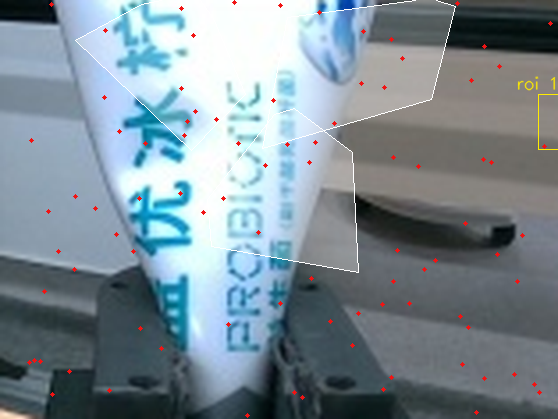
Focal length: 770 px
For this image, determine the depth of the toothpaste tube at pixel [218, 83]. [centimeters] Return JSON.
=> {"result_cm": 8}
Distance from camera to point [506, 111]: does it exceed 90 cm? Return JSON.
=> {"result": true}
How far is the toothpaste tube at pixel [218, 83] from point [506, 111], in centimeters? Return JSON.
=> {"result_cm": 125}
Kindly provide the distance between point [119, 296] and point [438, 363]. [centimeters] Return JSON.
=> {"result_cm": 145}
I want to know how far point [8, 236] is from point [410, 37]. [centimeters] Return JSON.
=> {"result_cm": 103}
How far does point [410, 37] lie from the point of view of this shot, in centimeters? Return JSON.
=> {"result_cm": 94}
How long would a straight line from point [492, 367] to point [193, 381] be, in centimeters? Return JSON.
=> {"result_cm": 147}
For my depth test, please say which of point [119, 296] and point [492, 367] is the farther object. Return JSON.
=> {"result": "point [492, 367]"}
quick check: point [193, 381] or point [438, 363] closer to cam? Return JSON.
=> {"result": "point [193, 381]"}
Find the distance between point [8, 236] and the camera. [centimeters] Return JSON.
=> {"result_cm": 162}
